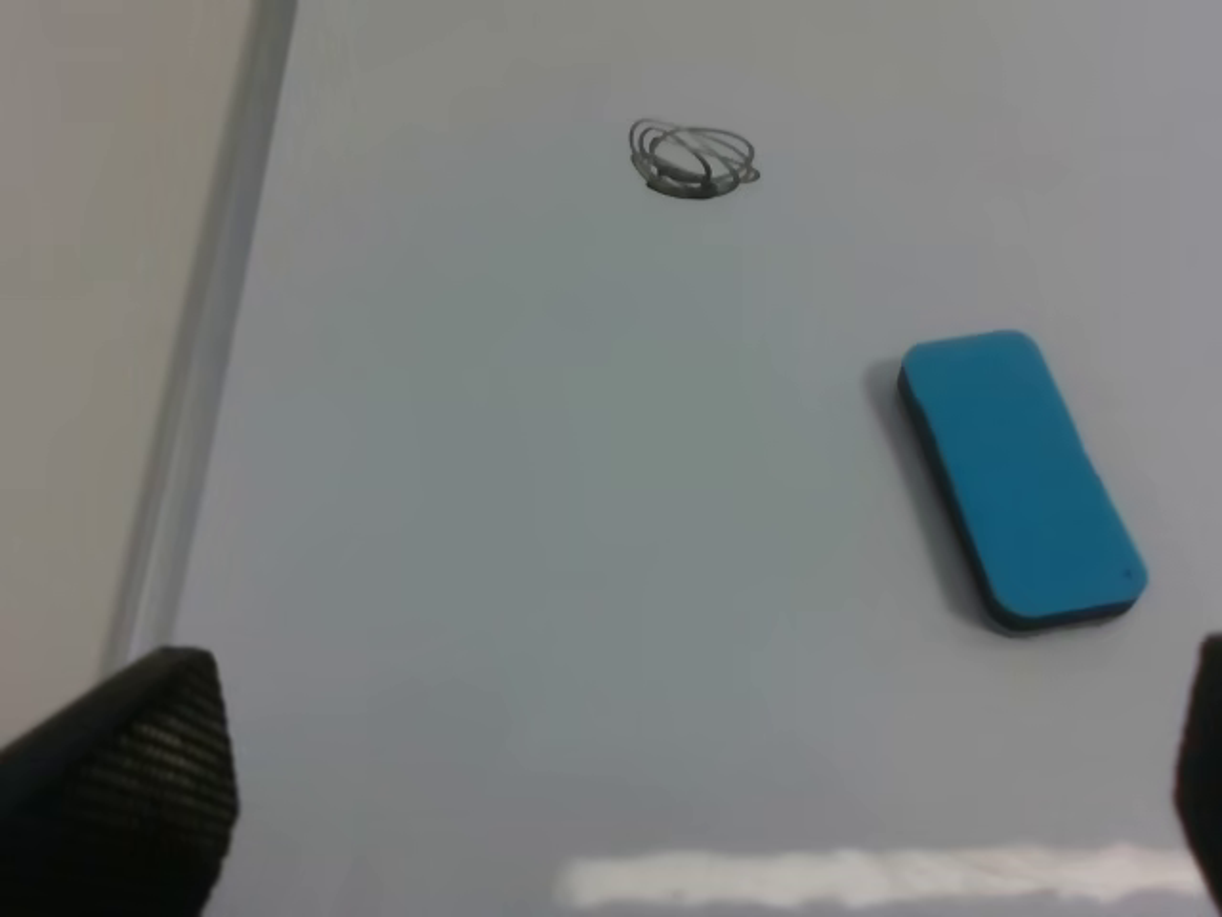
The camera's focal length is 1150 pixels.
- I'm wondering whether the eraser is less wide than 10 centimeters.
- yes
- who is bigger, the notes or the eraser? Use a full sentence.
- Going by longest dimension, the larger of the notes and the eraser is the eraser.
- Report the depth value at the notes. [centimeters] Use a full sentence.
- From the viewpoint of this photo, the notes is 57.3 centimeters away.
